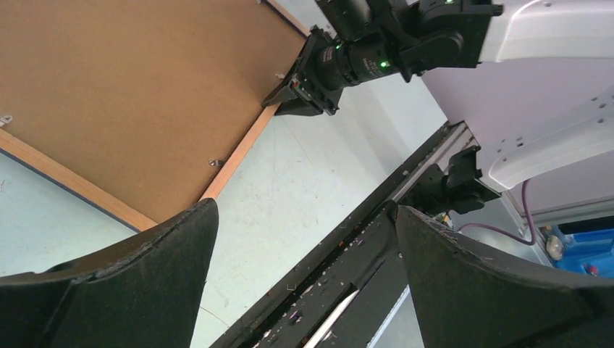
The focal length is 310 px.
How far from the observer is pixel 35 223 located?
292 mm

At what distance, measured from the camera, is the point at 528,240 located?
729 millimetres

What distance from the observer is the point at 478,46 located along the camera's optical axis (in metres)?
0.29

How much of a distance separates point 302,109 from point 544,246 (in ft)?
2.51

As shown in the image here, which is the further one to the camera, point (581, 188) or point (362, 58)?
point (581, 188)

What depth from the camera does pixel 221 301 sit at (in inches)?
14.07

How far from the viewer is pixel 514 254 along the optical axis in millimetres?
699

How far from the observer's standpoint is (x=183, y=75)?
41.5 cm

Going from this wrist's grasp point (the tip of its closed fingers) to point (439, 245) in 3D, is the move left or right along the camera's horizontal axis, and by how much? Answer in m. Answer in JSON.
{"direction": "right", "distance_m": 0.043}

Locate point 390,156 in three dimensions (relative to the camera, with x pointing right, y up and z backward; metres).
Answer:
(0.158, 0.035, -0.597)

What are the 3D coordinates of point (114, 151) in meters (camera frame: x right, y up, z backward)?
(-0.213, 0.026, -0.339)

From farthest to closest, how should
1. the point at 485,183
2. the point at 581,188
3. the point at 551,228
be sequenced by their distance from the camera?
1. the point at 551,228
2. the point at 581,188
3. the point at 485,183

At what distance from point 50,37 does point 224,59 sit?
201 mm

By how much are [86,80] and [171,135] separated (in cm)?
10.8

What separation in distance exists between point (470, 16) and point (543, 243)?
77.3cm

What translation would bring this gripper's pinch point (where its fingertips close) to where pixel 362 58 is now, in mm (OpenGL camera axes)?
(63, 150, -202)

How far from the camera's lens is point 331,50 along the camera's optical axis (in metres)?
0.38

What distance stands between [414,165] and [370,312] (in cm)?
30.8

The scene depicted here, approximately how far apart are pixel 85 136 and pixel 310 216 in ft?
0.96

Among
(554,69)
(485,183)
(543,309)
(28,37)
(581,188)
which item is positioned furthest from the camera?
(581,188)

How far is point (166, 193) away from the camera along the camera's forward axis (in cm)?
35.4

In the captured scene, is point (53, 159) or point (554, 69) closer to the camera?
point (53, 159)

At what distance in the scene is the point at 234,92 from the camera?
44.7cm

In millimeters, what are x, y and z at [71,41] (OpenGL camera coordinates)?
(-274, 154, -355)

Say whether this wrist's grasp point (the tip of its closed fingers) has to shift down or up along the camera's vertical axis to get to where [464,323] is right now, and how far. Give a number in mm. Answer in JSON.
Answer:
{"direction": "down", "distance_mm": 22}

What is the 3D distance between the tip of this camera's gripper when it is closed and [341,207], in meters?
0.35

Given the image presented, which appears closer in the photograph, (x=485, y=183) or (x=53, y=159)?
(x=53, y=159)
